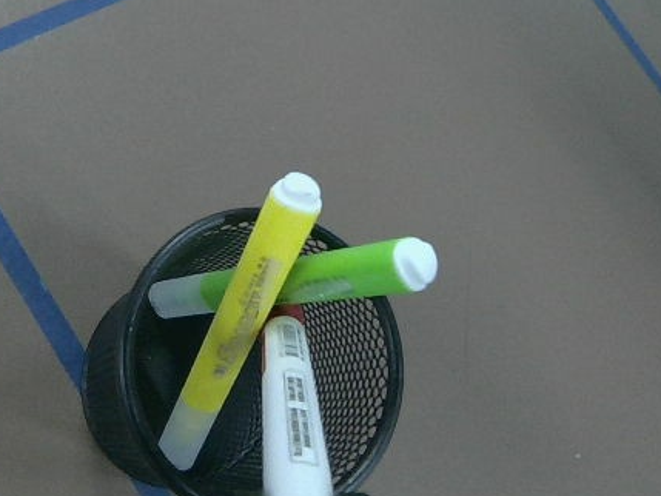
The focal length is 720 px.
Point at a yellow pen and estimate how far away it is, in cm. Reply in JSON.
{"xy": [288, 213], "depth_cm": 18.1}
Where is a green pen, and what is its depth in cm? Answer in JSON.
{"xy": [389, 267], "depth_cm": 17.5}
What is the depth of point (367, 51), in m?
0.385
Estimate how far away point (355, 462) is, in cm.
22.2
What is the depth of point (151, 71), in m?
0.335
